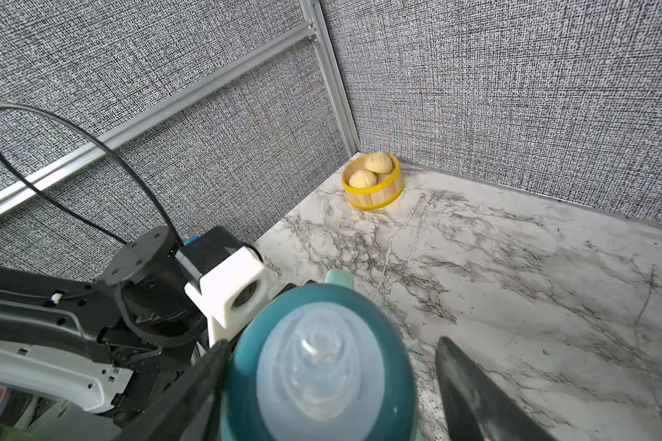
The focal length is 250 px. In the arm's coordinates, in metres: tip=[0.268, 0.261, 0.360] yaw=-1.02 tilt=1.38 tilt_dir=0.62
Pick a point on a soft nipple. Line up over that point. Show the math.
Soft nipple: at (320, 375)
Going straight down, the gripper lands at: (335, 354)
Error right in the image ≈ 0.001 m
Error up in the image ≈ -0.012 m
Image right, in the arm's axes = (cos(yaw), sin(yaw)) = (cos(-1.02), sin(-1.02)) = (0.523, -0.852)
Image up, in the arm's axes = (-sin(yaw), cos(yaw)) = (0.852, 0.523)
Move = error right · image right + error up · image up = 0.001 · (0.523, -0.852) + (-0.012) · (0.852, 0.523) = (-0.010, -0.007) m
New position = tip + move = (0.268, 0.261) + (-0.010, -0.007) = (0.258, 0.254) m
Length of the move = √((-0.010)² + (-0.007)²) = 0.012 m
Lined up already (within 0.02 m)? 0.012 < 0.02, so yes
